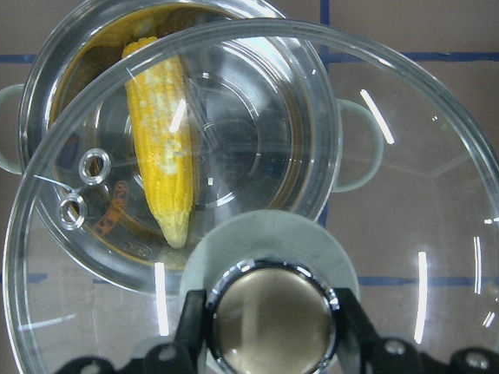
To line the gripper up with the corn at pixel (154, 91), it should move 8.0 cm left and 9.9 cm up.
For the fingers to line up with the pot handle at pixel (9, 92), the hand should shift 19.9 cm left.
The side of the gripper that the lid at pixel (421, 222) is on is the right.
The forward offset of the pot handle at pixel (9, 92) from the gripper's fingertips along the approach axis is 18.0 cm.
The corn at pixel (154, 91) appears at a camera distance of 32.4 cm.
